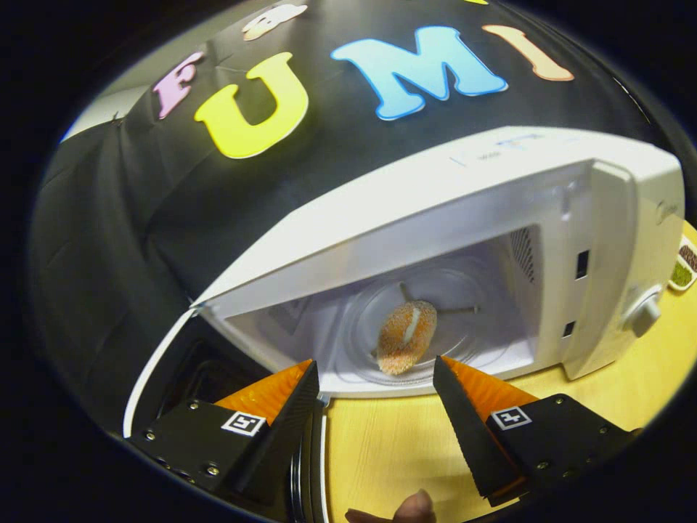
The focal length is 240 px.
<question>Of the two, pixel x=486, y=192 and pixel x=494, y=125, which is closest to the camera?</question>
<answer>pixel x=486, y=192</answer>
<question>Pixel x=486, y=192 from pixel x=428, y=298, distance, in cm? Just the number.</question>
<answer>26.0</answer>
<question>What distance separates pixel x=481, y=106 from pixel x=233, y=299, in cm? Just the number.</question>
<answer>60.6</answer>
<question>I want to know how far pixel x=254, y=123 is from the camera. [cm] Just the number.</question>
<answer>45.4</answer>
